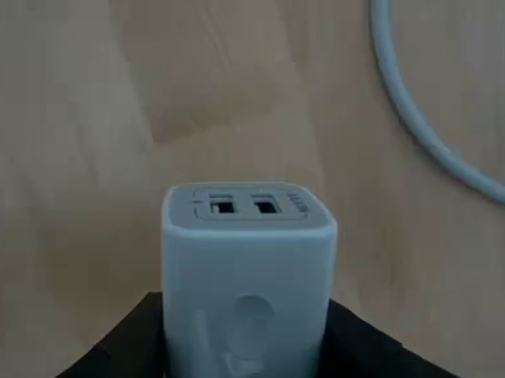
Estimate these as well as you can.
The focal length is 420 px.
**Give me the depth of the white wall adapter near (250, 291). Answer in a sentence.**
The camera is 7.5 cm from the white wall adapter near (250, 291).

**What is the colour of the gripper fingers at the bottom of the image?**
Black

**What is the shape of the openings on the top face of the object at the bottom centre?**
Rectangular

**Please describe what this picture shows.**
The picture shows a white charging adapter with two USB ports between dark gripper fingers, above a light wooden surface on which a pale cable lies in a curve.

